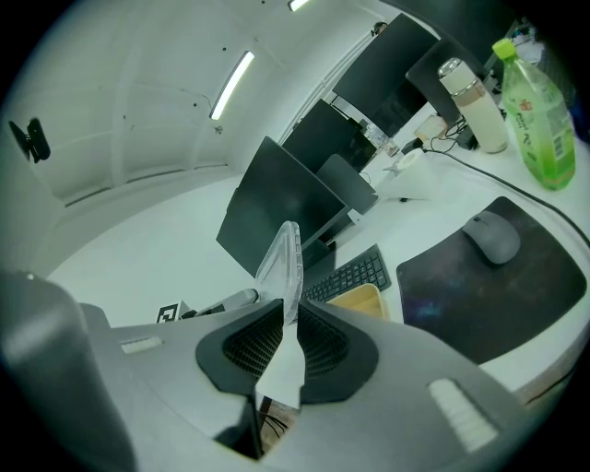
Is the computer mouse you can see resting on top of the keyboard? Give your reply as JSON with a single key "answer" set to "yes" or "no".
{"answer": "no"}
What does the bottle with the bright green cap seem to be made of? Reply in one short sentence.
It seems to be made of clear plastic.
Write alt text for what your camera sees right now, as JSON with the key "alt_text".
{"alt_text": "Fisheye view past a grey gripper toward a white desk with dark monitors and other office items."}
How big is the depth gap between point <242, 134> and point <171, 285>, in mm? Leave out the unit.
1491
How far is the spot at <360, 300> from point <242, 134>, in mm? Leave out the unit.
3566
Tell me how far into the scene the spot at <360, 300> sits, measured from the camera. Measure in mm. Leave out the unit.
255
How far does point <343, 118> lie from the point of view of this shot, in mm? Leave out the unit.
492
